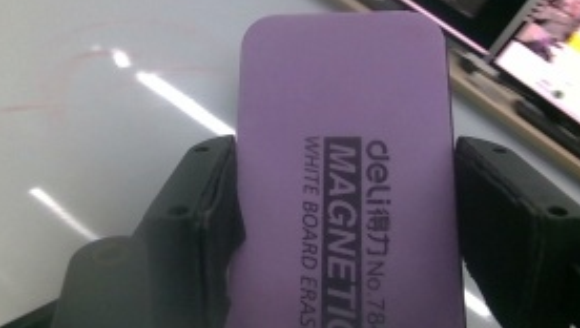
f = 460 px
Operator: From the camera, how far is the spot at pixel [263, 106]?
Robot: 3.8 inches.
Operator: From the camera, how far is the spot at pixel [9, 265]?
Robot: 4.7 inches.
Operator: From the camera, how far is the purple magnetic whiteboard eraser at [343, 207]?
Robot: 3.7 inches.
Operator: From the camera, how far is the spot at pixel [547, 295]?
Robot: 2.9 inches.
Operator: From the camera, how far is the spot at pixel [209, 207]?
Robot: 3.0 inches.
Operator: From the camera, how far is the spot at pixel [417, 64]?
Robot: 3.7 inches.
